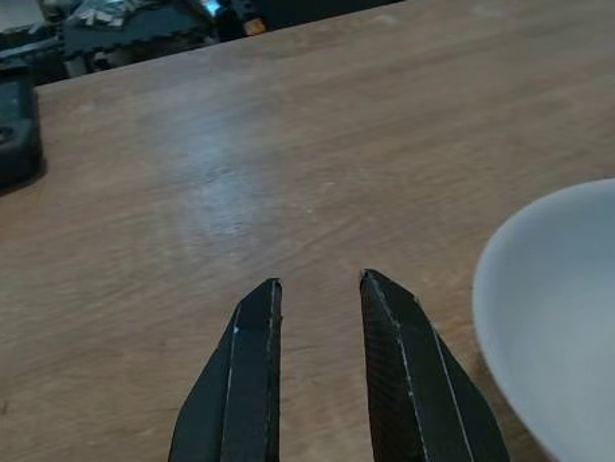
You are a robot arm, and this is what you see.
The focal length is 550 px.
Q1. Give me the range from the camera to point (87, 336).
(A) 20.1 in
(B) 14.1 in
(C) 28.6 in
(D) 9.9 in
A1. D

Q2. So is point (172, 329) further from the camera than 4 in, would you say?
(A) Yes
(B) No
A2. A

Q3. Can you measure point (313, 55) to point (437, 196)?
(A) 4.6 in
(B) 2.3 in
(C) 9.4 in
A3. C

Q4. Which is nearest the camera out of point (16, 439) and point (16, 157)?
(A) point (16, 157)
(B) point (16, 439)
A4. B

